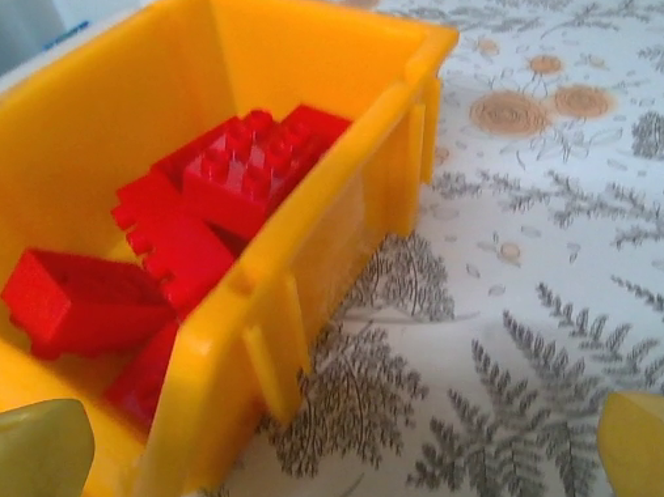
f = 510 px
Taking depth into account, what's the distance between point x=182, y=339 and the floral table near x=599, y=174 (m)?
roughly 0.207 m

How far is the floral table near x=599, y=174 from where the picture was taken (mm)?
roughly 233 mm

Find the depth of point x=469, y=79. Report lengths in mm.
roughly 289 mm

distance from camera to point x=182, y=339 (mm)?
roughly 106 mm

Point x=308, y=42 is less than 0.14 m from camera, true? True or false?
false

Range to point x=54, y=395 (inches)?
roughly 5.4 in

